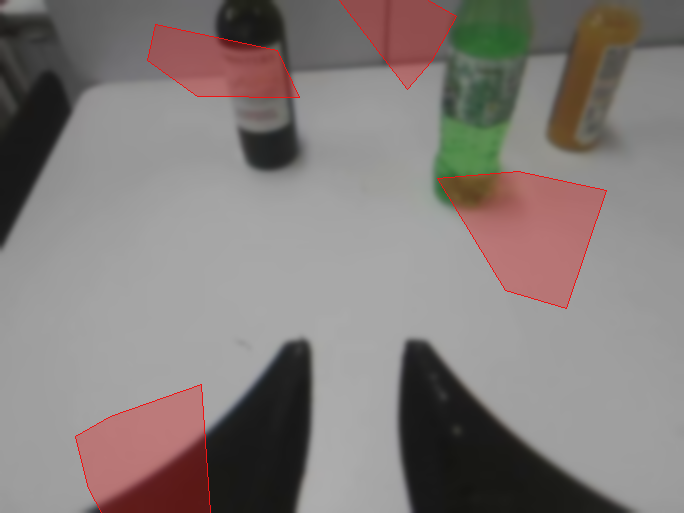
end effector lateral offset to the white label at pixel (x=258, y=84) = 8.5 centimetres to the left.
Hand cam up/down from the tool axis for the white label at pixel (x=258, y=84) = Up.
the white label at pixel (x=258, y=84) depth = 48.4 centimetres.
